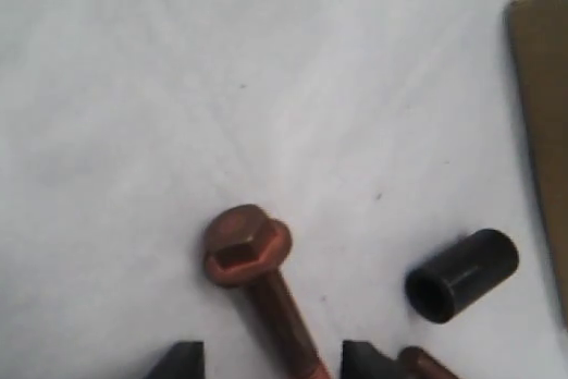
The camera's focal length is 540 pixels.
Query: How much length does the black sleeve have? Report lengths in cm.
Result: 3.6
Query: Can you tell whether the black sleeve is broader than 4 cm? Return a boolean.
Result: False
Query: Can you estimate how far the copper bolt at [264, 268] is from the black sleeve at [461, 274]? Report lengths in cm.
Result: 6.6
